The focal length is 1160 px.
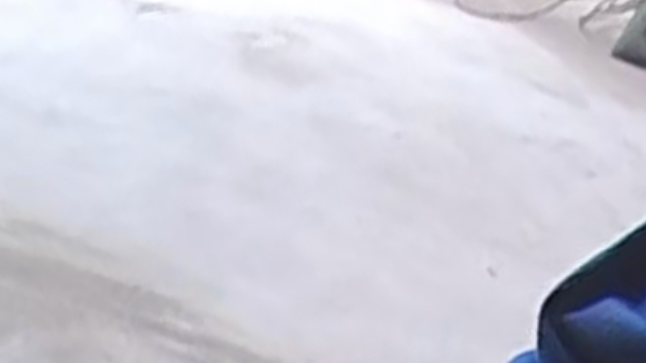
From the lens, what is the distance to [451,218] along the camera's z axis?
48.42 inches

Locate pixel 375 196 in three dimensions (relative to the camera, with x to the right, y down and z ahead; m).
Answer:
(0.057, 0.016, 1.254)

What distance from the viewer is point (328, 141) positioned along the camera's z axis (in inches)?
52.93

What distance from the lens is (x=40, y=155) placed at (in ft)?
4.21

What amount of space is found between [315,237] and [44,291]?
0.29 m

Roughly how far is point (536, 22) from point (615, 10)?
0.431 ft

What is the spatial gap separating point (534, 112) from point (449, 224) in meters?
0.35

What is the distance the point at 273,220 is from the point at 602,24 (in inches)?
35.23

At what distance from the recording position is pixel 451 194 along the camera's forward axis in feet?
4.18

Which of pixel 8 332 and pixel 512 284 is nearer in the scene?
pixel 8 332

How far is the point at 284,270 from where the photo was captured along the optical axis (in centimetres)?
110.7

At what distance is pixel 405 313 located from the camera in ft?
3.55

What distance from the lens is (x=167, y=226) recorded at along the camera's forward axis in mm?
1158

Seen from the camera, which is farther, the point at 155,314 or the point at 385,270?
the point at 385,270

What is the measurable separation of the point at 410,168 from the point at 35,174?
42.0 cm

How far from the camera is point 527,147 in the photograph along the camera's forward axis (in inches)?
55.48

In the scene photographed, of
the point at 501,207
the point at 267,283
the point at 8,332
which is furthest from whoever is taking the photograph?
the point at 501,207

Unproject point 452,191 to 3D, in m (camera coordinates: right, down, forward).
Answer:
(0.143, 0.011, 1.279)

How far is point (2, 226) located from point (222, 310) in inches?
9.63

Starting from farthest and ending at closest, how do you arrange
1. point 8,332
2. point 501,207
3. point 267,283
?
point 501,207 > point 267,283 > point 8,332

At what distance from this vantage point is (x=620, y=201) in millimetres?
1327

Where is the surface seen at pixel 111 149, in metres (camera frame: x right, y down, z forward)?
(-0.237, -0.036, 1.294)

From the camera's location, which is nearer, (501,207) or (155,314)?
(155,314)
